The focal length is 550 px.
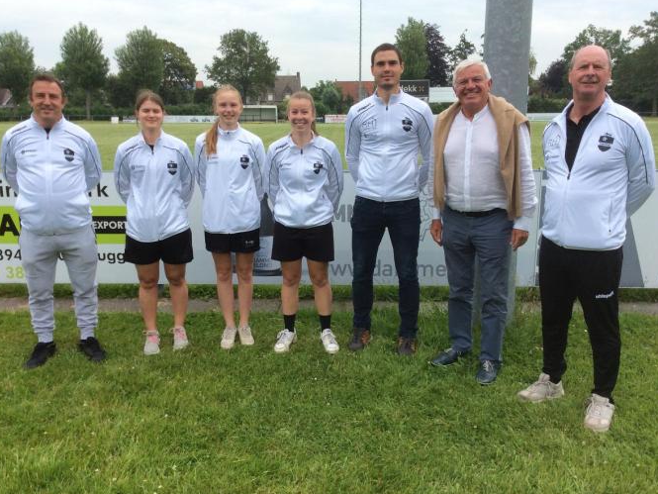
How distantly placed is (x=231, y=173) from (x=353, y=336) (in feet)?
5.26

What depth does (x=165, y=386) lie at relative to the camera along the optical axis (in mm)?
3729

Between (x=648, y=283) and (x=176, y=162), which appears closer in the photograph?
(x=176, y=162)

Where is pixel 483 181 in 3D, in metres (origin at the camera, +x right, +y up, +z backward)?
(0.99, 0.42, -3.54)

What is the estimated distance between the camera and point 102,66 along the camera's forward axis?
6715 centimetres

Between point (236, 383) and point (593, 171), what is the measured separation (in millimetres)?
2580

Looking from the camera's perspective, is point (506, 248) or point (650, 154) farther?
point (506, 248)

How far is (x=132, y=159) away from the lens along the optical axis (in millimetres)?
4063

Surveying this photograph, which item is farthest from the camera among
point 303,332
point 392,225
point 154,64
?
point 154,64

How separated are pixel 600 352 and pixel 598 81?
1538 millimetres

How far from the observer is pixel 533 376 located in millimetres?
3834

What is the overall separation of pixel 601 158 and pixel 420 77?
219 ft

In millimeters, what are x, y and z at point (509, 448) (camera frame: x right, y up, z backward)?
(979, -1098, -3008)

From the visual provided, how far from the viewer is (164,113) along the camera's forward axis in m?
4.17

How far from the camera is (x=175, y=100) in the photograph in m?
79.1

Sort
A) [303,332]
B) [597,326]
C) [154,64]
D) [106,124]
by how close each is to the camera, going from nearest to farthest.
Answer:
[597,326]
[303,332]
[106,124]
[154,64]

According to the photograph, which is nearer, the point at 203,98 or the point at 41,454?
the point at 41,454

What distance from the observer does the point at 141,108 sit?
404 centimetres

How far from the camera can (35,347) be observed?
4.23m

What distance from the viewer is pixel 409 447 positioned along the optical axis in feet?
9.93

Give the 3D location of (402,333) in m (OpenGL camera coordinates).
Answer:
(0.57, -0.67, -4.30)

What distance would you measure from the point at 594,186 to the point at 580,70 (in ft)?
2.05

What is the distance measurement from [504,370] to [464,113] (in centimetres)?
181
